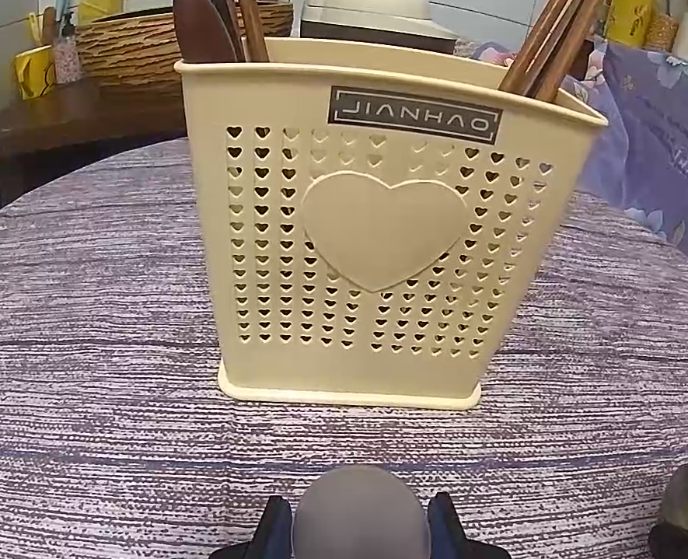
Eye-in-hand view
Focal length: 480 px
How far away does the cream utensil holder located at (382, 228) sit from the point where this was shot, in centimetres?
Maybe 16.6 centimetres.

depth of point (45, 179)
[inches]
It's about 26.5 inches away.

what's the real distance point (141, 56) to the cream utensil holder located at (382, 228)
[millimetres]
Looks like 638 millimetres.

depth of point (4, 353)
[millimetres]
Roughly 229 millimetres.

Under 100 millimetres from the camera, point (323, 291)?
nope

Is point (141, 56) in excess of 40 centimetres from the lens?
yep

